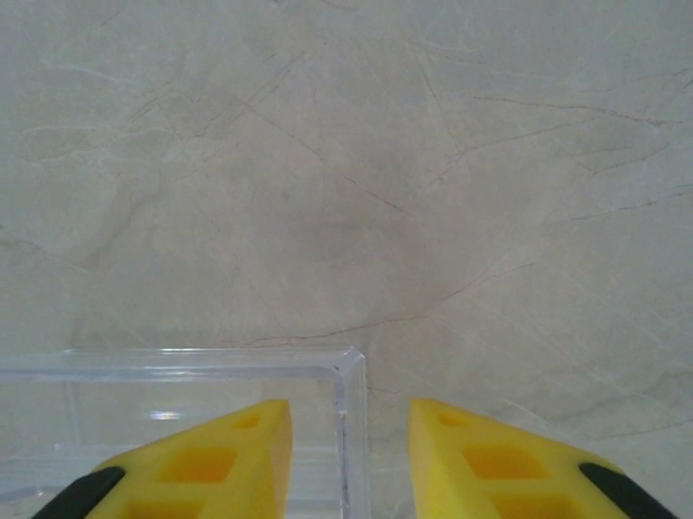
From where the picture was taken, the spot at pixel column 278, row 248 is about 0.138 m away.
The spot at pixel column 630, row 155 lies at roughly 0.126 m from the camera.
The segment joining the spot at pixel column 323, row 480 and the spot at pixel column 25, row 368 has a length of 0.115 m.
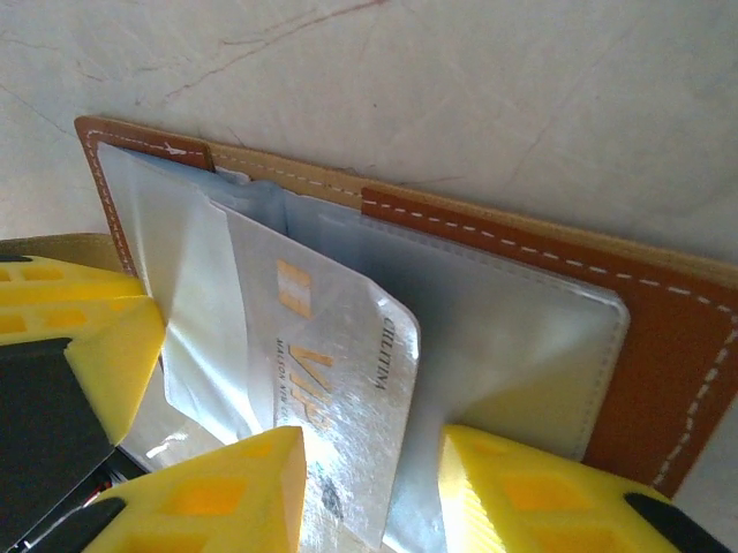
From where the picture was taken, the spot at pixel column 361, row 393 is about 0.094 m away.
The spot at pixel column 596, row 514 lies at roughly 0.058 m from the camera.
The segment joining the spot at pixel column 692, row 509 and the spot at pixel column 65, row 54 has a length of 0.176 m.
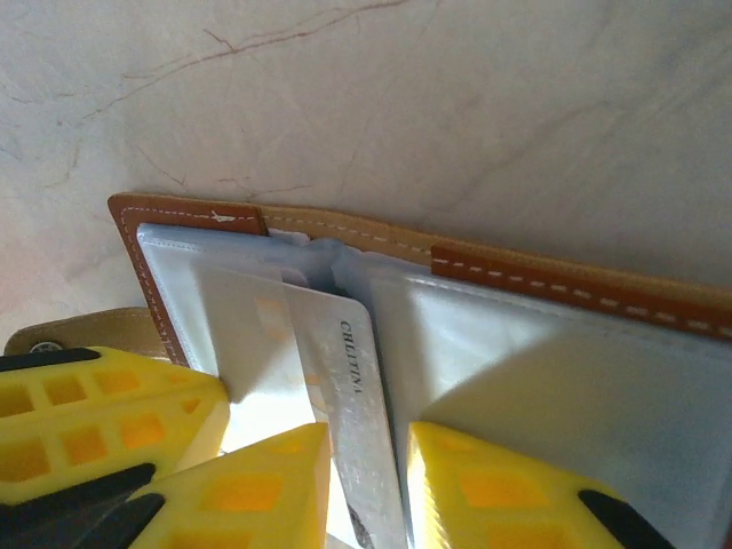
From where the picture was taken, the spot at pixel column 551, row 303 is about 0.067 m away.
The spot at pixel column 58, row 36 lies at roughly 0.110 m from the camera.
The segment joining the spot at pixel column 58, row 36 and the spot at pixel column 76, row 419 has a length of 0.093 m.
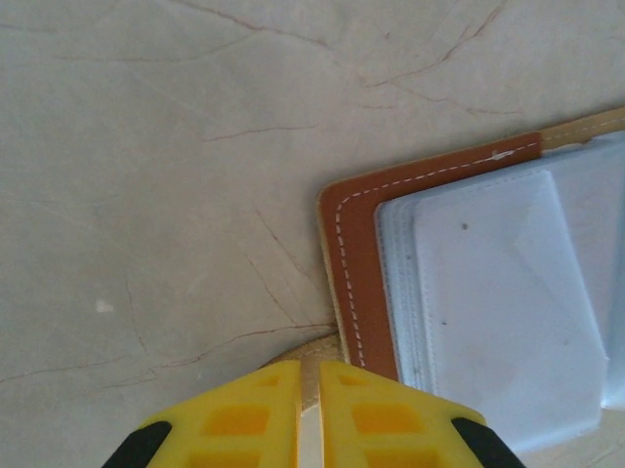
From where the picture was taken, the spot at pixel column 381, row 431 is about 0.072 m away.
The spot at pixel column 491, row 409 lies at roughly 0.113 m from the camera.
The segment joining the spot at pixel column 491, row 409 and the spot at pixel column 219, row 351 has a length of 0.082 m.
